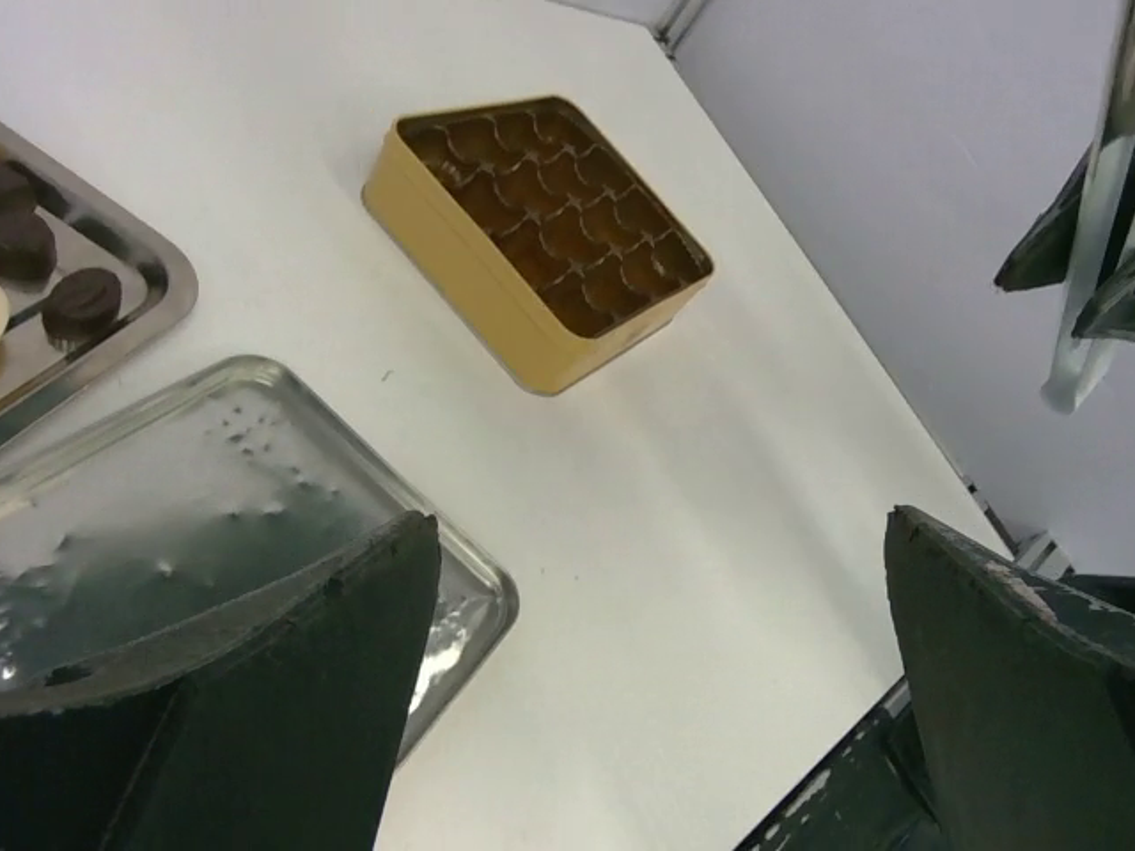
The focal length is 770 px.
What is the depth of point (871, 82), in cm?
80.8
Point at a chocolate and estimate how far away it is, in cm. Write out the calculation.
Position in the image: (2, 243)
Endpoints: (4, 211), (4, 277)
Apparent size = 277 - 211 = 66 px
Actual size ≈ 2.9 cm
Depth = focal length * actual size / apparent size = 770 * 2.9 / 66 = 33.8 cm
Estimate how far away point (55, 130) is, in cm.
37.8
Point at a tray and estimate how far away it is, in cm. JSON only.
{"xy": [211, 488], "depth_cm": 33.2}
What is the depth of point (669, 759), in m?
0.396
